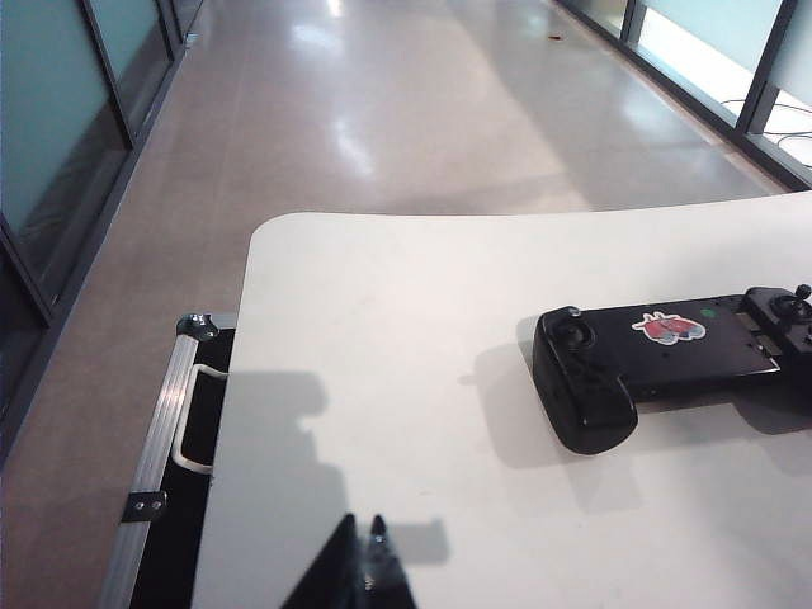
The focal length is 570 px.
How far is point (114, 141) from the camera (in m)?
2.00
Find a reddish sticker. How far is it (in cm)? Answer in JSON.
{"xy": [664, 329], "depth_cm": 42.4}
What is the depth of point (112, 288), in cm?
157.6
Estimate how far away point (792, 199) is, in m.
0.62
